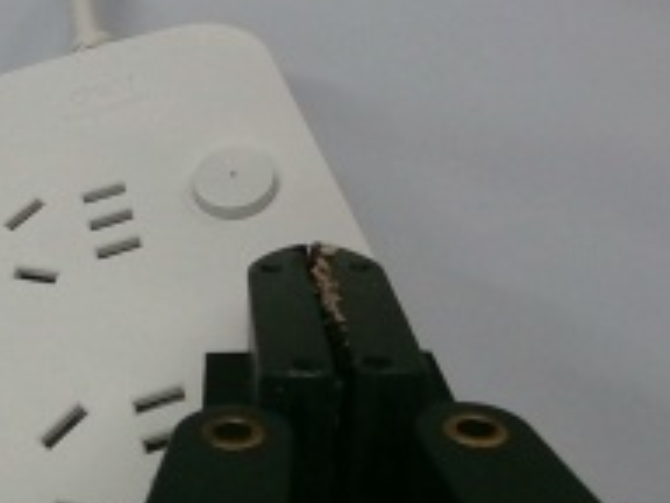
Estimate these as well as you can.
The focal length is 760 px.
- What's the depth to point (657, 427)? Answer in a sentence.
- In camera coordinates, point (657, 427) has a depth of 5.5 inches.
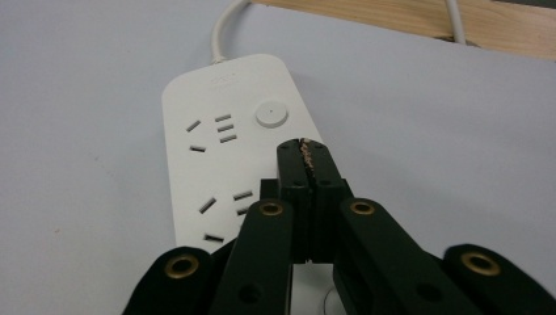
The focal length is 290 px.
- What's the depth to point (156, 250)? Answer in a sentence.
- In camera coordinates, point (156, 250) has a depth of 5.2 inches.
